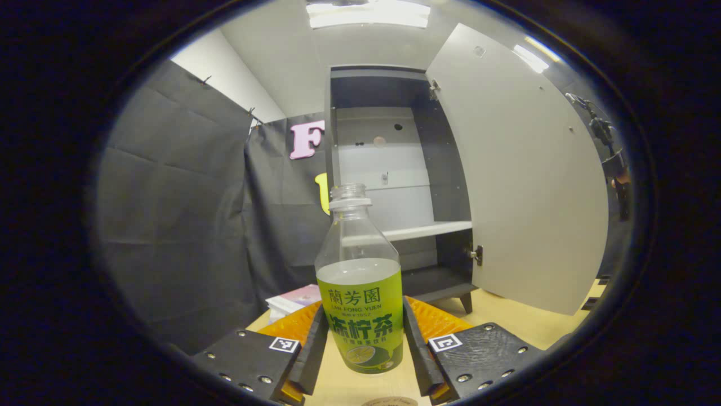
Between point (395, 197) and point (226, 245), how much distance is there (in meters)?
0.928

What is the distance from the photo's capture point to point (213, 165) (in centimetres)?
77.6

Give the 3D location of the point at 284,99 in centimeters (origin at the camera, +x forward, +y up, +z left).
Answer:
(218.9, 191.2, 119.0)

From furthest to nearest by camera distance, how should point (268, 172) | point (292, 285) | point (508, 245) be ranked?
point (268, 172) > point (292, 285) > point (508, 245)

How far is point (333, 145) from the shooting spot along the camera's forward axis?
1.518ft

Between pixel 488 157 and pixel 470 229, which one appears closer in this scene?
pixel 488 157

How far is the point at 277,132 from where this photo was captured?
1.177 meters

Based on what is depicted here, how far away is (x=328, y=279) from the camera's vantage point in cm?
10.4

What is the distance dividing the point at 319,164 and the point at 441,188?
79.4 centimetres

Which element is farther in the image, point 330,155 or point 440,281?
point 440,281

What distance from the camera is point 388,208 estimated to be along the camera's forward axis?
0.718 metres

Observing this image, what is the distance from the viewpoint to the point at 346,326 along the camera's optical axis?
96 mm

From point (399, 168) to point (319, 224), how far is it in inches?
22.63

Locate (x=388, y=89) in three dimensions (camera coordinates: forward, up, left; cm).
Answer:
(59.3, 55.1, -11.7)

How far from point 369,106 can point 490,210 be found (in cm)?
75.4

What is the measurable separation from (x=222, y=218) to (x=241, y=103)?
149.6cm

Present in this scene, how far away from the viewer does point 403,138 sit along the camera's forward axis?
0.758 m

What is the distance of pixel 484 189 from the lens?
0.375m

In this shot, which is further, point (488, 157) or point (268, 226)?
point (268, 226)

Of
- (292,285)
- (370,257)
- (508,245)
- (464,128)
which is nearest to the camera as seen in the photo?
(370,257)

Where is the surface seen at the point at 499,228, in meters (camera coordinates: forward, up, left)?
(0.325, -0.057, -0.326)

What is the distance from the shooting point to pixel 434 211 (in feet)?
2.345

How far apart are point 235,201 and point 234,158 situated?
0.341 meters
